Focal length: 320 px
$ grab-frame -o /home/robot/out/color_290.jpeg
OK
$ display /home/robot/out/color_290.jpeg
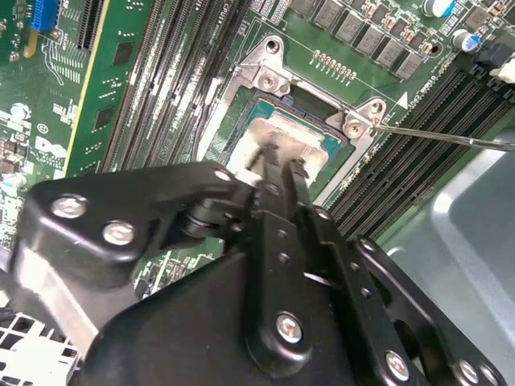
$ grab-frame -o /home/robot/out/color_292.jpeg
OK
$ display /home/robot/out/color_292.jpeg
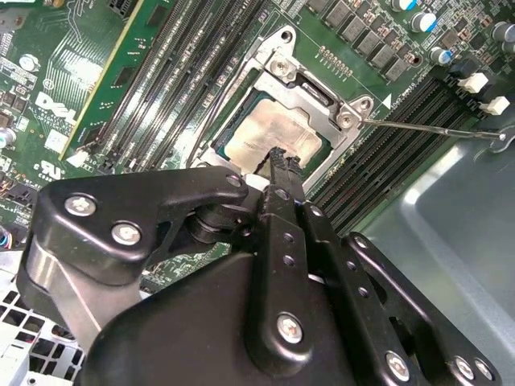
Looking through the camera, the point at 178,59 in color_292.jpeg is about 15.4 centimetres away.
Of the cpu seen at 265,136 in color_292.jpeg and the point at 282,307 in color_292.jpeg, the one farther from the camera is the cpu seen at 265,136 in color_292.jpeg.
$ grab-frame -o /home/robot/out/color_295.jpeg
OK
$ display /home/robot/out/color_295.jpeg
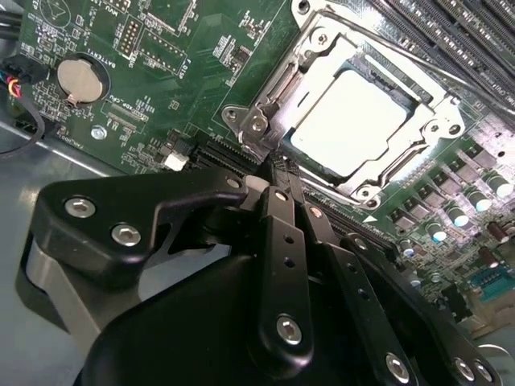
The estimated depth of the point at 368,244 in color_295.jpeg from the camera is 11.9 centimetres.
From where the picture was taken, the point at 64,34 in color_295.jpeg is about 13.7 centimetres away.
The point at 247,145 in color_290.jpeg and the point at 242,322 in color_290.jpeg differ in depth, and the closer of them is the point at 242,322 in color_290.jpeg.
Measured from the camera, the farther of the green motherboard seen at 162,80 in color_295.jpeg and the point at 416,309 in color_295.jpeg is the green motherboard seen at 162,80 in color_295.jpeg.
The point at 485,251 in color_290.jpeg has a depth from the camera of 14.4 centimetres.
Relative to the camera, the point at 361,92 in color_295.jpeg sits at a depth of 13.8 centimetres.
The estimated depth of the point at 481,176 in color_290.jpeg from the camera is 16.2 centimetres.
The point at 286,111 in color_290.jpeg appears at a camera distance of 14.7 centimetres.
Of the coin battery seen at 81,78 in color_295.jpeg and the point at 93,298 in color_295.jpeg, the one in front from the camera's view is the point at 93,298 in color_295.jpeg.
